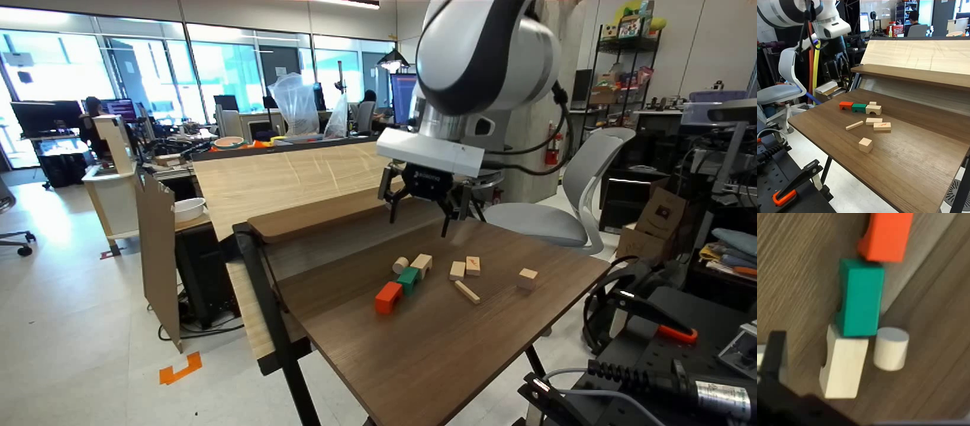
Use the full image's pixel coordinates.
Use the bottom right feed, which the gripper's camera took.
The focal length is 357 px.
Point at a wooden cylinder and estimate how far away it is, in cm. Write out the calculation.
Location: (890, 348)
Edges: (886, 370), (894, 327)
Size in the image = √((894 - 886)² + (370 - 327)²) = 44 px
Real size ≈ 4.1 cm
Depth = focal length × real size / size in the image = 357 × 4.1 / 44 = 33.3 cm
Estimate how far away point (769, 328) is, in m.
0.317
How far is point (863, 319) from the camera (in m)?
0.302
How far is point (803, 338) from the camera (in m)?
0.328
